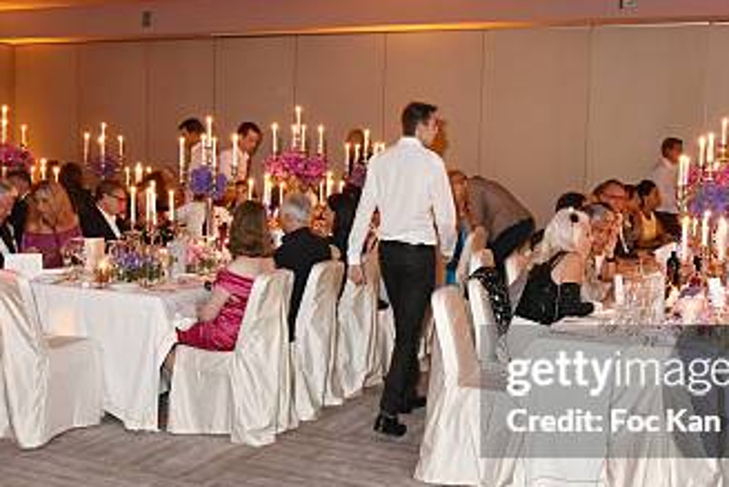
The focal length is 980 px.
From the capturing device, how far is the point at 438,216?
5.14m

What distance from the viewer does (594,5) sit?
948 cm

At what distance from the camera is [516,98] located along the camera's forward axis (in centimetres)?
1053

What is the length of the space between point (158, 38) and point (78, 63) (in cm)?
144

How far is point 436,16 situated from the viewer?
10.2 meters

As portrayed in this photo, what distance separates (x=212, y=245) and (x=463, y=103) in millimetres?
5244

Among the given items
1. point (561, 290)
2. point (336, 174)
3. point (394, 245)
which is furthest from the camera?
point (336, 174)

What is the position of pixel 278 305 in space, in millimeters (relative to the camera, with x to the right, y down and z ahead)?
(-435, 316, 5003)

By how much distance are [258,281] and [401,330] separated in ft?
2.76

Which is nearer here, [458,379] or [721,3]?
[458,379]

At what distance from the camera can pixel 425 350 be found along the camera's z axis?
23.1ft

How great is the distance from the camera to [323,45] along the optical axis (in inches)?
448

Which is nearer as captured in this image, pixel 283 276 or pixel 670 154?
pixel 283 276

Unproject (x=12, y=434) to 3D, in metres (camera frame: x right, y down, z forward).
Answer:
(-1.82, 0.99, 5.07)

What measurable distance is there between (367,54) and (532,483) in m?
7.49

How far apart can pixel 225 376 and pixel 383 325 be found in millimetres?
1781

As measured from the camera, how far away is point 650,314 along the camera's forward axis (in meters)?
4.34

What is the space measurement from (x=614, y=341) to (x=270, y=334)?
1.76 m

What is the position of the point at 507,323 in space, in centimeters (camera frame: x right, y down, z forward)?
(71, 40, 488)

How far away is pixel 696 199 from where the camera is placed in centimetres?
535

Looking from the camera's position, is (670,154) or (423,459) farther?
(670,154)

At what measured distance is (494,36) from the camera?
10.6 m

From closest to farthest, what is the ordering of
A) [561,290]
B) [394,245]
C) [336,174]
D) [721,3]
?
[561,290]
[394,245]
[721,3]
[336,174]
